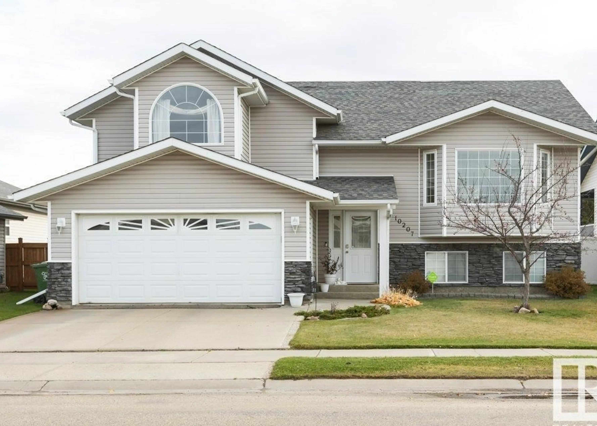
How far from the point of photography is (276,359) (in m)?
10.5

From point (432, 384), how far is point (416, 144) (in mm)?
11701

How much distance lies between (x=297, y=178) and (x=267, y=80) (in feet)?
10.2

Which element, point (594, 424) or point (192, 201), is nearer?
point (594, 424)

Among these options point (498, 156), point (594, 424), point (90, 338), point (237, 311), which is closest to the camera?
point (594, 424)

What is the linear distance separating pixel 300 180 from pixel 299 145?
6.11 feet

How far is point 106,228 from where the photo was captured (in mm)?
17402

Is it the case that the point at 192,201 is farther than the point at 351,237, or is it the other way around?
the point at 351,237

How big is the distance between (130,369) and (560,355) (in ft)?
22.0

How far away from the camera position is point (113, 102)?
67.6ft

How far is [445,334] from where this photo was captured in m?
12.5

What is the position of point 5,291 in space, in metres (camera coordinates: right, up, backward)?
(-10.57, -2.83, -23.89)

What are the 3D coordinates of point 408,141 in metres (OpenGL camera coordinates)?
(3.28, 2.13, -19.72)

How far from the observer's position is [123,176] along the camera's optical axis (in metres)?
17.2

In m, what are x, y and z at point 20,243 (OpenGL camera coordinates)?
(-10.36, -1.12, -24.67)

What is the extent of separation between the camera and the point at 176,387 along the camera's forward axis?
9.13 m

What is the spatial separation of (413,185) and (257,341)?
9747mm

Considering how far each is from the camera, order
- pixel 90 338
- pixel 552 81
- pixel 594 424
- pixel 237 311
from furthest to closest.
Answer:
pixel 552 81, pixel 237 311, pixel 90 338, pixel 594 424

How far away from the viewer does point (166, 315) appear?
1561cm

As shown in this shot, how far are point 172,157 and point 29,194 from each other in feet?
12.2

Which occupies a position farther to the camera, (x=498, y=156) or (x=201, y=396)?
(x=498, y=156)

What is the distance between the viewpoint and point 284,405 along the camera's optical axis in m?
7.90

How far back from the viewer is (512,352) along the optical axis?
10607 mm
